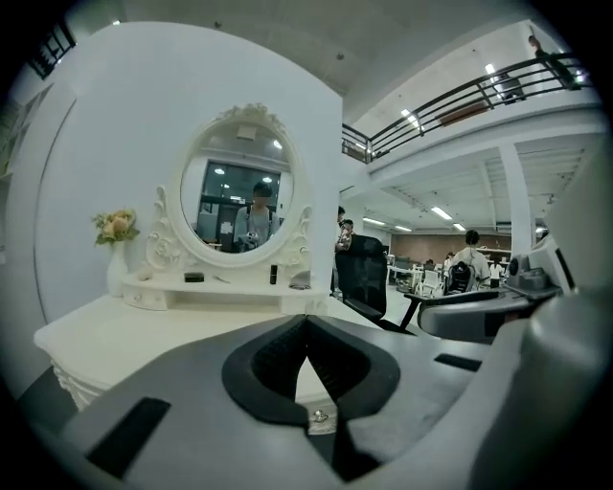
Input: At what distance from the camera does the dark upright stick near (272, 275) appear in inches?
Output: about 20.5 inches
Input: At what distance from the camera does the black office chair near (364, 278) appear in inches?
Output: about 42.3 inches
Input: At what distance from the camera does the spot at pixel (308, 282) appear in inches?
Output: about 21.3 inches
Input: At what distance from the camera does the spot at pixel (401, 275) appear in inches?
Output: about 177.0 inches
